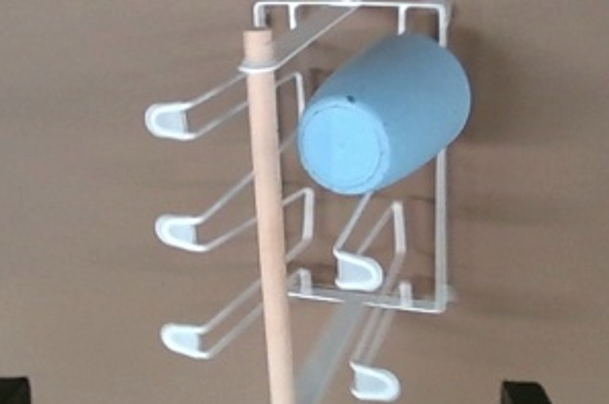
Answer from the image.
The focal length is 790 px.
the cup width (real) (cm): 7.0
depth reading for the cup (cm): 39.7
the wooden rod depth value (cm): 41.4
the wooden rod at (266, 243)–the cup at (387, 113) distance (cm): 9.3
